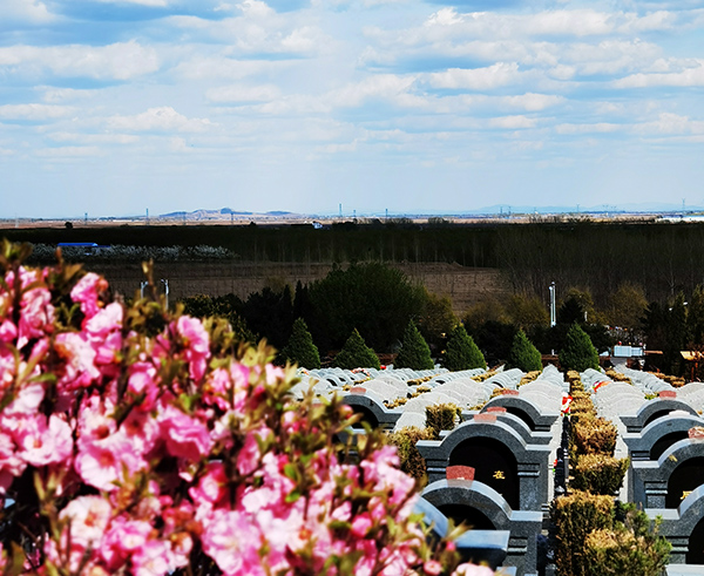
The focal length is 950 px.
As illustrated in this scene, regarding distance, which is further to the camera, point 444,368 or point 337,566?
point 444,368

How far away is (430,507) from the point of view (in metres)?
6.53

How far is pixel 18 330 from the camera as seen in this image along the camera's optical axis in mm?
3230

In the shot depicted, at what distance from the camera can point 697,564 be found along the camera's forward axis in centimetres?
1014

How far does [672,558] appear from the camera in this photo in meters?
10.2

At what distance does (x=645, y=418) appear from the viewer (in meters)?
17.2

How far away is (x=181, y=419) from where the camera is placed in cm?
293

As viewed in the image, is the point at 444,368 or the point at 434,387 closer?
the point at 434,387

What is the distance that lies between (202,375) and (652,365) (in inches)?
1724

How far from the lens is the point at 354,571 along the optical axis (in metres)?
2.95

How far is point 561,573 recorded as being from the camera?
35.0ft

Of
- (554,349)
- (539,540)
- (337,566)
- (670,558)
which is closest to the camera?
(337,566)

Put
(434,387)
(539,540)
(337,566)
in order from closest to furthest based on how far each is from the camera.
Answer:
(337,566)
(539,540)
(434,387)

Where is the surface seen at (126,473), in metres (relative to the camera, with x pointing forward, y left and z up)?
(2.84, 0.68, -0.56)

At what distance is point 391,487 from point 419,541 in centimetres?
23

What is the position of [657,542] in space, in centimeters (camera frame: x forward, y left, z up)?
(936, -302, -251)

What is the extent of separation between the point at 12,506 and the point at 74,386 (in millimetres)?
491

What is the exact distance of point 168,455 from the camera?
3100 mm

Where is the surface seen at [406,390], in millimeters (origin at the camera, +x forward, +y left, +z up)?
(24453, -1406, -2631)

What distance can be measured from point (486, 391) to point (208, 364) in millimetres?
20632

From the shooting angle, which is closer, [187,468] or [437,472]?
[187,468]

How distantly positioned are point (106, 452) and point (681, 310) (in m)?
44.1

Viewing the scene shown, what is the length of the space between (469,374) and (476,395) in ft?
36.2
